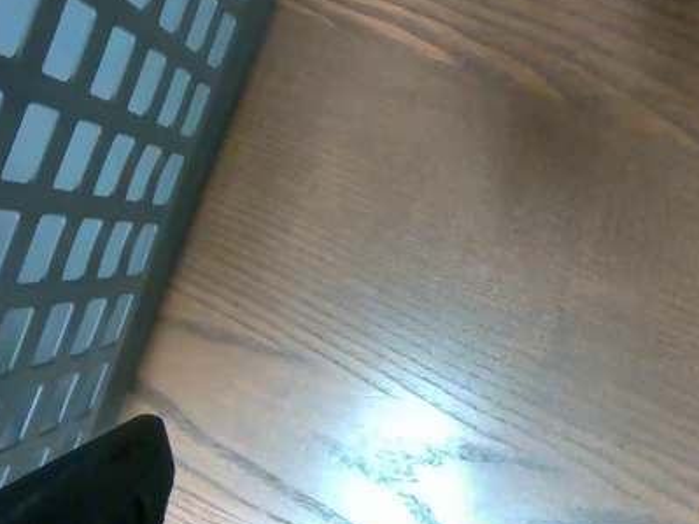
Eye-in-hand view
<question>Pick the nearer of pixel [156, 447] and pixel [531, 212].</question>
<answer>pixel [156, 447]</answer>
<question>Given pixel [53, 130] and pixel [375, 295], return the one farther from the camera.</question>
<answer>pixel [375, 295]</answer>
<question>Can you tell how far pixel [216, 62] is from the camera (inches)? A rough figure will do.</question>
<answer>11</answer>
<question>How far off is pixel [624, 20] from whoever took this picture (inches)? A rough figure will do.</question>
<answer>11</answer>
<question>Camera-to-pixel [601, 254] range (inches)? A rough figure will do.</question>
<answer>11</answer>
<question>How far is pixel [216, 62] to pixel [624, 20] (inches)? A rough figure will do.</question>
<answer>8</answer>
